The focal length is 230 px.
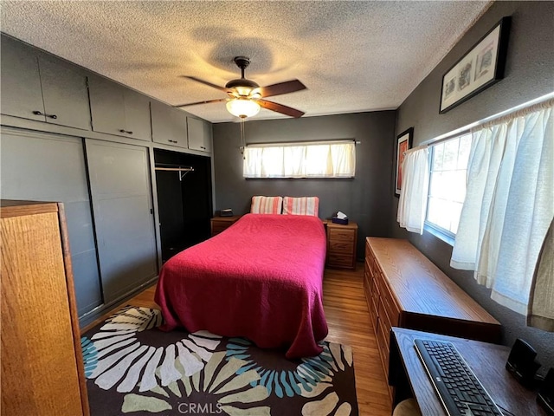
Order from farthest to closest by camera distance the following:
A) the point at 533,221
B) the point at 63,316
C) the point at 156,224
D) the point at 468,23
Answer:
the point at 156,224 → the point at 468,23 → the point at 533,221 → the point at 63,316

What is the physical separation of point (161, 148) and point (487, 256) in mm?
3390

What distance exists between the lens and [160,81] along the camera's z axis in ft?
7.82

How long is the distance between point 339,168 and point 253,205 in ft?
5.10

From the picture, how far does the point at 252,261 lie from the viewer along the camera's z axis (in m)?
2.06

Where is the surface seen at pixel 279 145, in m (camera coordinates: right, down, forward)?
(0.04, -1.06, 3.87)

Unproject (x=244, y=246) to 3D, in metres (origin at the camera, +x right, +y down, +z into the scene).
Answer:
(-0.35, 0.41, 2.47)

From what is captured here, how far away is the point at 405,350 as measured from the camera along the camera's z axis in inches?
40.9

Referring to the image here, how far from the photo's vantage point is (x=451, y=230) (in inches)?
73.2

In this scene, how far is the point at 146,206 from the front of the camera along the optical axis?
2902mm

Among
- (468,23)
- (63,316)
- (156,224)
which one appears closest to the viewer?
(63,316)

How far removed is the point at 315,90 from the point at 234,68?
1004 mm

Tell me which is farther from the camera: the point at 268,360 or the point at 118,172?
the point at 118,172

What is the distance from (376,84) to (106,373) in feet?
11.6

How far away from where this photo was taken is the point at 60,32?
5.22ft

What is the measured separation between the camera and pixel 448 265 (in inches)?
68.0

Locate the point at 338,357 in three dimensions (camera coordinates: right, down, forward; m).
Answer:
(0.48, 1.18, 1.81)

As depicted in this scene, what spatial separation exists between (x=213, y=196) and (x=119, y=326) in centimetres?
253

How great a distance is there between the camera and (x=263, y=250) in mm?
2338

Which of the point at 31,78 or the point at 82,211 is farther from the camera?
the point at 82,211

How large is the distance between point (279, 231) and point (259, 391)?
1819 millimetres

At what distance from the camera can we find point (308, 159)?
3758mm

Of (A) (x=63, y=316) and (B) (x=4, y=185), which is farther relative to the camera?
(B) (x=4, y=185)
